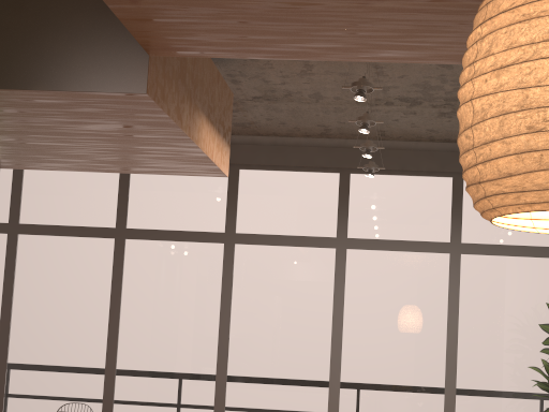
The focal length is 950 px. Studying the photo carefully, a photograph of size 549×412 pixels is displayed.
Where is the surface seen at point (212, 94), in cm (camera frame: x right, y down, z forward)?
(-37, -67, 578)

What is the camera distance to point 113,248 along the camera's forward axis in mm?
8765

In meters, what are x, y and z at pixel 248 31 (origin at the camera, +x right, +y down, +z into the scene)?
(-0.10, -0.71, 3.88)

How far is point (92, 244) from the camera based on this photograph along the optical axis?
346 inches

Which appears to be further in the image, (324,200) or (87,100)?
(324,200)

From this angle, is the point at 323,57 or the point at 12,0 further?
the point at 12,0

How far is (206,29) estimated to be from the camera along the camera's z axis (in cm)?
389

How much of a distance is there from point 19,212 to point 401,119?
3.69 metres

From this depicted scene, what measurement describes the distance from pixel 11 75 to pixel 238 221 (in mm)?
4422

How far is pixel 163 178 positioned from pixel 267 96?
1.90 metres

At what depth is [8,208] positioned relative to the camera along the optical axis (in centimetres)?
894

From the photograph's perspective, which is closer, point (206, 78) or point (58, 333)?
point (206, 78)

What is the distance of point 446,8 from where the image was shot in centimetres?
347

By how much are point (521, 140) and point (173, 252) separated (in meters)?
7.51

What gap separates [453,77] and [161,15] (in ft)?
10.5

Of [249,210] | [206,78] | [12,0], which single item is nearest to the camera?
[12,0]

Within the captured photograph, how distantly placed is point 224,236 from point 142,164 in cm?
262

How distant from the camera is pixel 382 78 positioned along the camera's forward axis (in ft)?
21.7

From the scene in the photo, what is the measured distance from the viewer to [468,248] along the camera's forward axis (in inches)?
329

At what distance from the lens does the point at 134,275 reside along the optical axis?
8.70 meters

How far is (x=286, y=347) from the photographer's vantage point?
8.44 m

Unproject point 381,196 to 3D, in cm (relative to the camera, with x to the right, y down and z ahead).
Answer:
(97, -8, 853)

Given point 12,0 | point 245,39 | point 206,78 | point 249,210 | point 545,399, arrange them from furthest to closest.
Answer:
point 249,210 > point 545,399 > point 206,78 > point 12,0 > point 245,39
